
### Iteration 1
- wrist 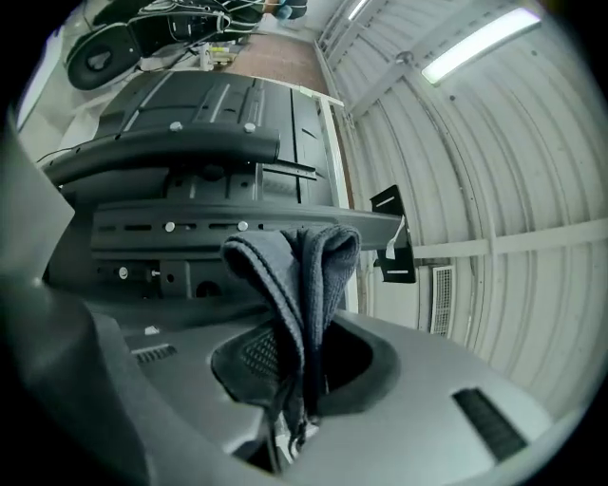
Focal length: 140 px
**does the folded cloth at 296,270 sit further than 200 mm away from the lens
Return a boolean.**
False

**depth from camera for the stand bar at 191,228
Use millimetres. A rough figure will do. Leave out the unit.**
140


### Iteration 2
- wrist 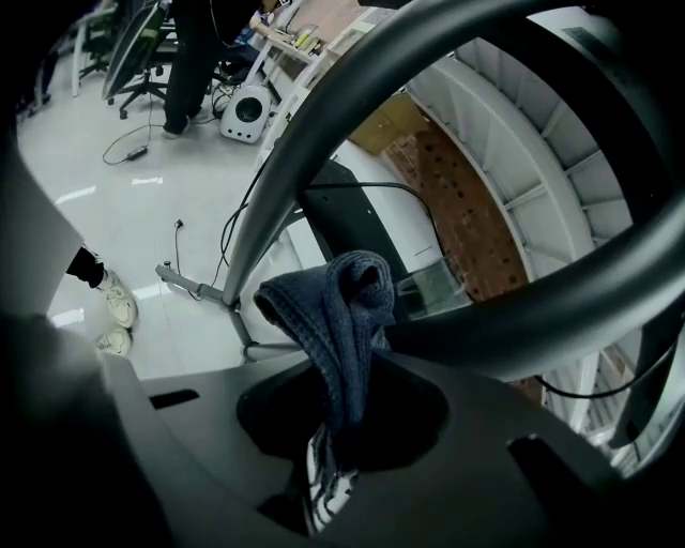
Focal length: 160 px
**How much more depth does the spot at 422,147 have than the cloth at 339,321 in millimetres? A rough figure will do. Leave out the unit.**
758

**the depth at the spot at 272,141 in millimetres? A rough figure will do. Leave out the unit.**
773


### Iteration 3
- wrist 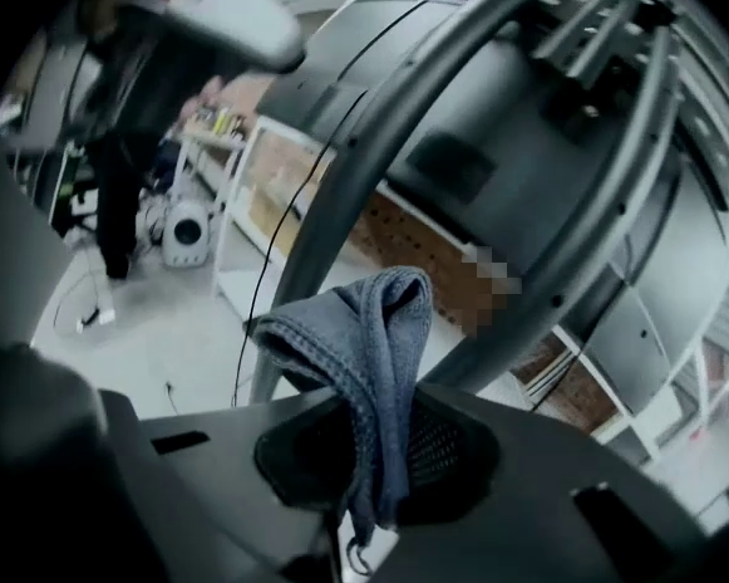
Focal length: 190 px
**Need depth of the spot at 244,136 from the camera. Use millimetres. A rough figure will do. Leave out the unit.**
1603

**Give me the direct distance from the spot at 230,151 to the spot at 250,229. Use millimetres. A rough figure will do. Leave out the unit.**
1680

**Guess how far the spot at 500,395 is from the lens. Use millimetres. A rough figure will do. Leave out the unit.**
676

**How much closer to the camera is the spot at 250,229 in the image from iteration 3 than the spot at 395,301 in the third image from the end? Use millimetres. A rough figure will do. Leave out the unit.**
304


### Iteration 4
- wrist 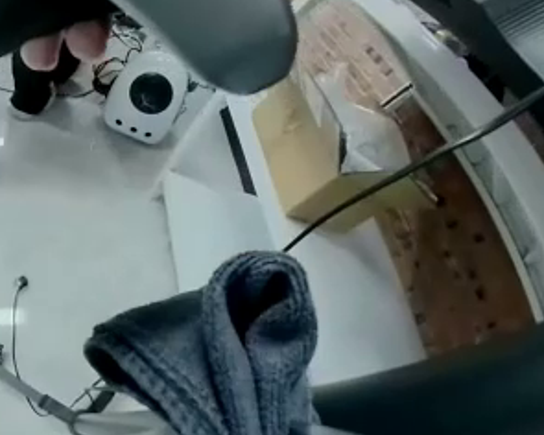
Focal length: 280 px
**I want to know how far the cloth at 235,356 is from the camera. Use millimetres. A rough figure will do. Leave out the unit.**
74

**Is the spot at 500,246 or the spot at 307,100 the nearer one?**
spot at 307,100

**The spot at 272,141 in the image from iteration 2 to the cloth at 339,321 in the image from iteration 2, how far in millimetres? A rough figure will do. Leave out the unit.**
1145

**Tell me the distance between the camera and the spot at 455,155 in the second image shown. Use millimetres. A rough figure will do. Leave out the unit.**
730

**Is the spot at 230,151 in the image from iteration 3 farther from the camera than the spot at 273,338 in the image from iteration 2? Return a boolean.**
True

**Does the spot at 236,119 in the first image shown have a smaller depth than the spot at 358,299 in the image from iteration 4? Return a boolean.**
True

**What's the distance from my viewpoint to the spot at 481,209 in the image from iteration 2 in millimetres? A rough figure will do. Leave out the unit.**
728

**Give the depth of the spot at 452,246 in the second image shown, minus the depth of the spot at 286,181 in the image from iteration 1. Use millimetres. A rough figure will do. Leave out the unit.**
565

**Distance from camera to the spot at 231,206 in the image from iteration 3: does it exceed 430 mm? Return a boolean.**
True

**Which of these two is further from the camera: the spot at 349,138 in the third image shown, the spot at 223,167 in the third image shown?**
spot at 223,167 in the third image shown

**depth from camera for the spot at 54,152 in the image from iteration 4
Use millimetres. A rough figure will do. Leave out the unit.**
929

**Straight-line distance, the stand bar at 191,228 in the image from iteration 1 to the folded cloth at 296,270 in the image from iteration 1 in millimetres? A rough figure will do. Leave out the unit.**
144

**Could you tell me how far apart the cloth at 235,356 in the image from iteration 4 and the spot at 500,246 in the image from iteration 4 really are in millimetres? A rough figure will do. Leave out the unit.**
1065

